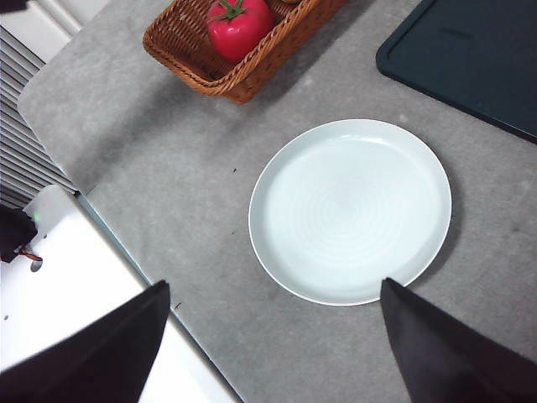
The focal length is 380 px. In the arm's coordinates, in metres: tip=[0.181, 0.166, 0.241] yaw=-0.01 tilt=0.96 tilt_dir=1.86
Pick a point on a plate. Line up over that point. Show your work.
Plate: pixel (349, 213)
Going straight down, the gripper lands at: (380, 367)
Offset right in the image ~ -0.009 m
Offset up in the image ~ 0.132 m
Image right, in the arm's axes = (cos(yaw), sin(yaw)) = (cos(-0.01), sin(-0.01)) = (1.000, -0.010)
Image up, in the arm's axes = (-sin(yaw), cos(yaw)) = (0.010, 1.000)
Move = offset right * image right + offset up * image up = -0.009 * (1.000, -0.010) + 0.132 * (0.010, 1.000) = (-0.008, 0.132) m
Goal = tip + move = (0.181, 0.166) + (-0.008, 0.132) = (0.173, 0.298) m
Distance to move = sqrt((-0.008)**2 + 0.132**2) = 0.132 m
Lined up to begin with (within 0.02 m)? 0.132 >= 0.02, so no
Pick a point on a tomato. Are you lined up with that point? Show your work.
Tomato: pixel (237, 23)
Going straight down, the gripper lands at: (380, 367)
Offset right in the image ~ -0.098 m
Offset up in the image ~ 0.347 m
Image right, in the arm's axes = (cos(yaw), sin(yaw)) = (cos(-0.01), sin(-0.01)) = (1.000, -0.010)
Image up, in the arm's axes = (-sin(yaw), cos(yaw)) = (0.010, 1.000)
Move = offset right * image right + offset up * image up = -0.098 * (1.000, -0.010) + 0.347 * (0.010, 1.000) = (-0.095, 0.348) m
Goal = tip + move = (0.181, 0.166) + (-0.095, 0.348) = (0.086, 0.514) m
Distance to move = sqrt((-0.095)**2 + 0.348**2) = 0.361 m
Lined up (within 0.02 m)? 0.361 >= 0.02, so no
